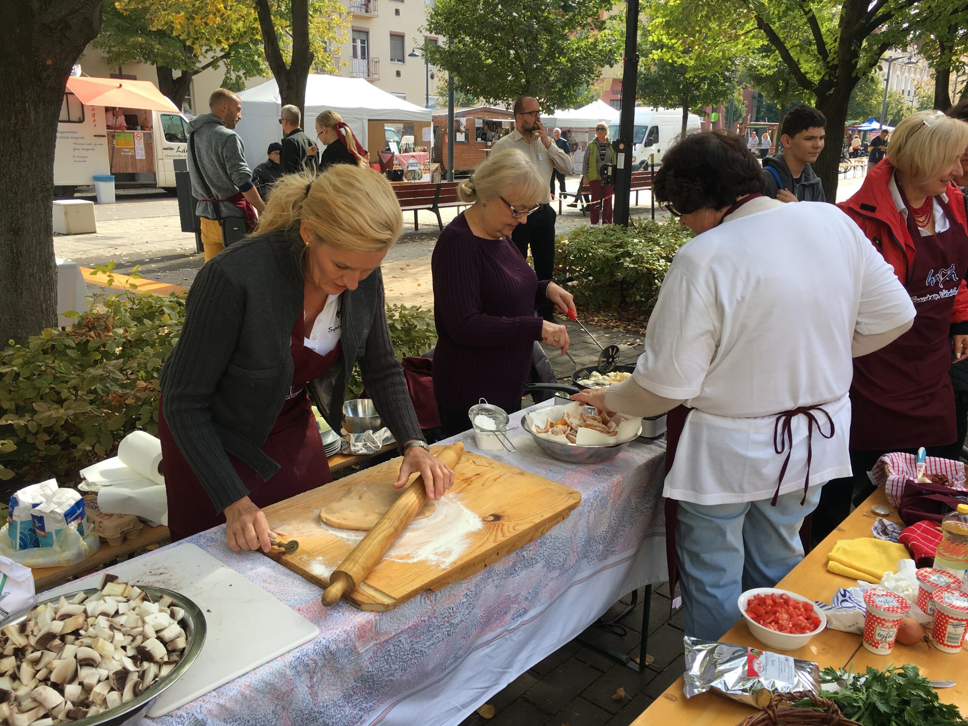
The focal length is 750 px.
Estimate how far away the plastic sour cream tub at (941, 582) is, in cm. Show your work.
Edges: (931, 567), (932, 616)
Real span ~ 12.0 cm
Span in pixels = sqrt((932 - 931)**2 + (616 - 567)**2) = 49 px
Distance from the camera = focal length * real span / span in pixels = 750 * 12.0 / 49 = 183.7 cm
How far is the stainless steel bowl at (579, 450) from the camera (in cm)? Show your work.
Edges: (521, 420), (618, 452)
Real span ~ 32.0 cm
Span in pixels = sqrt((618 - 521)**2 + (452 - 420)**2) = 102 px
Distance from the camera = focal length * real span / span in pixels = 750 * 32.0 / 102 = 235.3 cm
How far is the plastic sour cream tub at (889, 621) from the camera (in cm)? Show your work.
Edges: (885, 590), (885, 654)
Real span ~ 14.9 cm
Span in pixels = 654 - 590 = 64 px
Distance from the camera = focal length * real span / span in pixels = 750 * 14.9 / 64 = 174.6 cm
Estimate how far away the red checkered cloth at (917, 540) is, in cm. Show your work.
Edges: (922, 520), (922, 566)
Real span ~ 13.2 cm
Span in pixels = 566 - 520 = 46 px
Distance from the camera = focal length * real span / span in pixels = 750 * 13.2 / 46 = 215.2 cm
